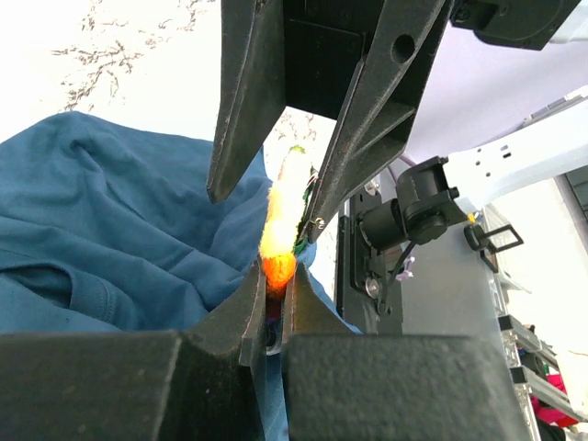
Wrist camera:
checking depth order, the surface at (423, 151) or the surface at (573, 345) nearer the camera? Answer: the surface at (423, 151)
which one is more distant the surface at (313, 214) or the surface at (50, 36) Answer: the surface at (50, 36)
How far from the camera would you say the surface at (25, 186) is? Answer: around 9.4 inches
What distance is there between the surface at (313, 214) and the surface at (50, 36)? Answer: around 12.4 inches
